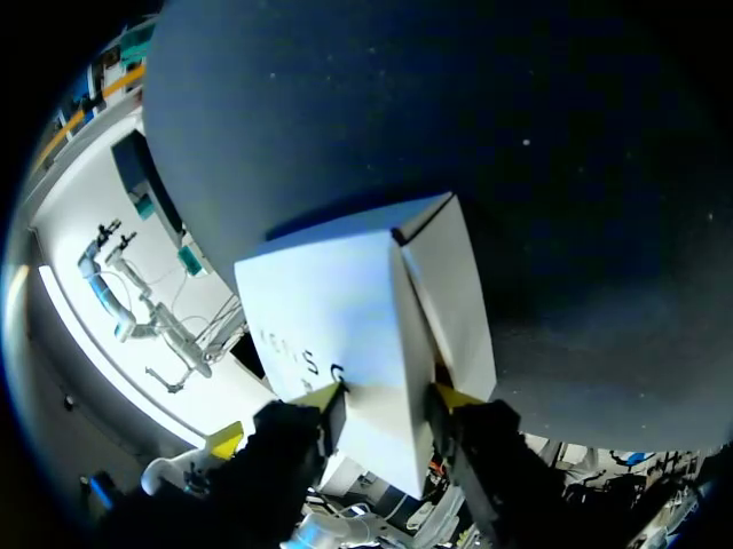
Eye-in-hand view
Question: Depth reading at the box near (345, 321)?
Answer: 9.3 centimeters from the camera.

Question: Depth reading at the point at (581, 335)?
Answer: 8.6 centimeters from the camera.

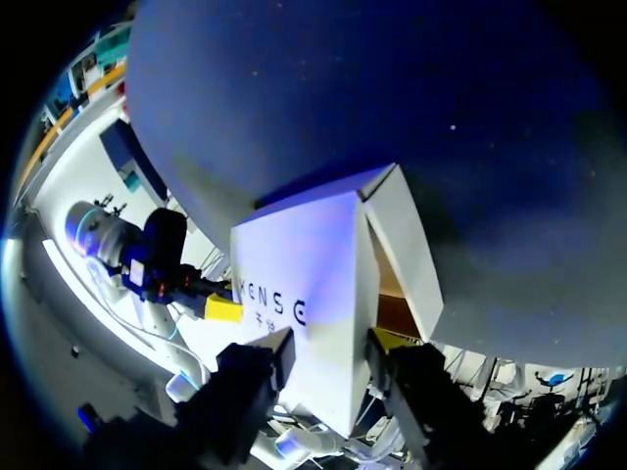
Question: Depth reading at the lid near (303, 264)?
Answer: 11.4 centimeters from the camera.

Question: Depth reading at the point at (174, 189)?
Answer: 45.5 centimeters from the camera.

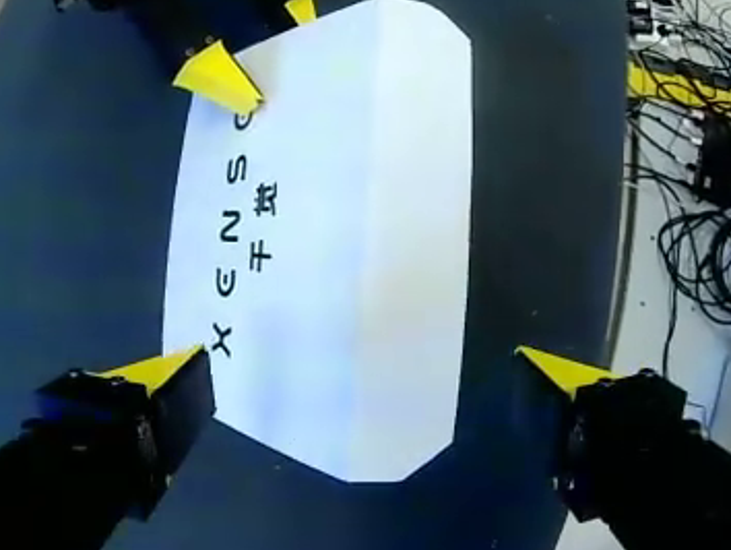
Question: Depth reading at the box near (341, 211)?
Answer: 15.4 centimeters from the camera.

Question: Depth reading at the point at (653, 203)?
Answer: 81.7 centimeters from the camera.

